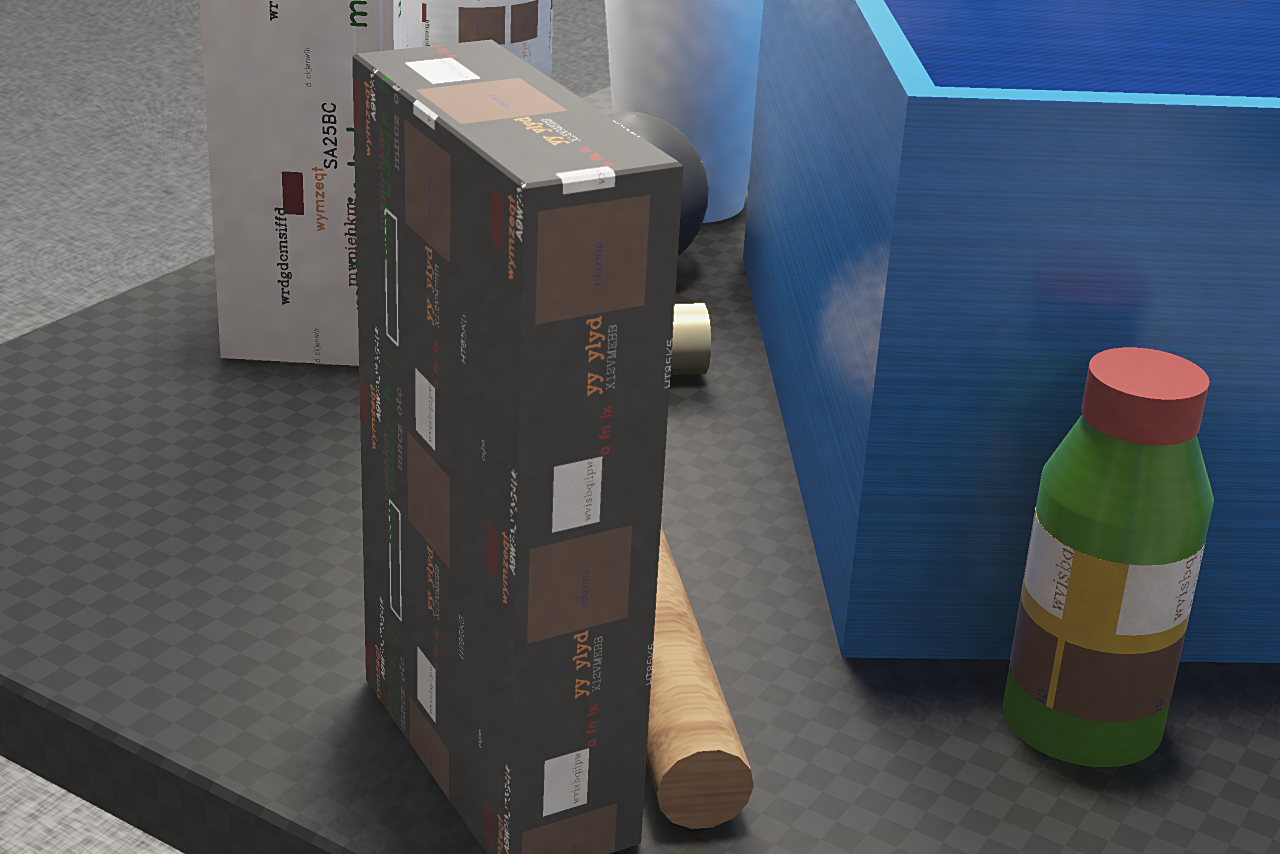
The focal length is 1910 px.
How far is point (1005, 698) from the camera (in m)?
0.534
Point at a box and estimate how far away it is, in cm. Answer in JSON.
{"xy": [512, 435], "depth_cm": 40.7}
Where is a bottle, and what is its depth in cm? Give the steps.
Location: (1112, 564)
Edges: (1072, 762), (1155, 350)
Span in pixels = √((1155 - 1072)² + (762 - 350)²) = 420 px
Real span ≈ 11.4 cm
Depth = focal length × real span / span in pixels = 1910 × 11.4 / 420 = 51.8 cm
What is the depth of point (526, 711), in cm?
44.0
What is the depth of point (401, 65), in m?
0.443
